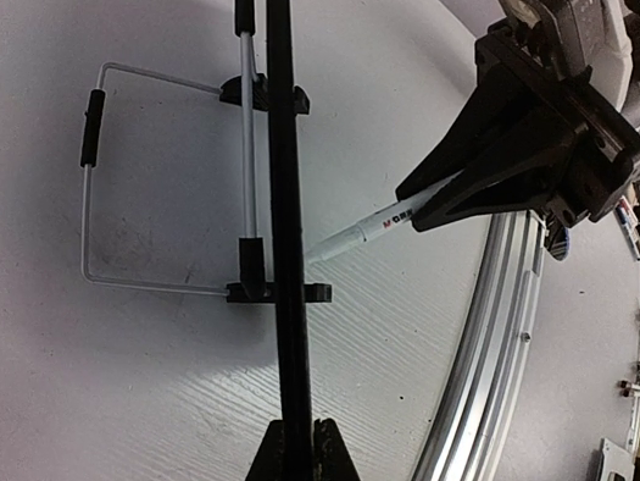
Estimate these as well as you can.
how much further back is the spot at pixel column 572, row 391 compared to the spot at pixel column 6, row 208
10.1 inches

Is the spot at pixel column 478, row 197 in excess of 18 inches from the lens? Answer yes or no.
No

If you stretched a string from the spot at pixel column 482, row 173 straight to the spot at pixel column 6, row 208, how long would it be?
10.7 inches

which one is more distant the spot at pixel column 266, row 327 or the spot at pixel column 566, row 170
The spot at pixel column 266, row 327

Tell me how far into the scene the spot at pixel column 482, row 173 sits, measured from the camera.
6.6 inches

At what distance from the camera does the spot at pixel column 461, row 203 appear?
7.4 inches

